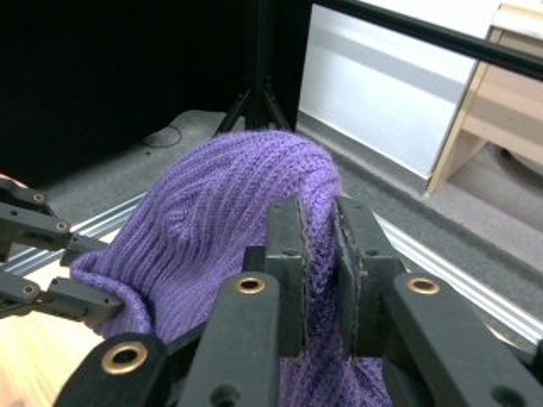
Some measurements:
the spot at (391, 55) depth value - 134.7 centimetres.
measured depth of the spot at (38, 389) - 38.2 centimetres.
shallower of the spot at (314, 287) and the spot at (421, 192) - The spot at (314, 287).
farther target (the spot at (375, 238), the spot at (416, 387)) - The spot at (375, 238).
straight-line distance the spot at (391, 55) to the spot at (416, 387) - 147.1 centimetres.
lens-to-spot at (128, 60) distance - 141.8 centimetres.
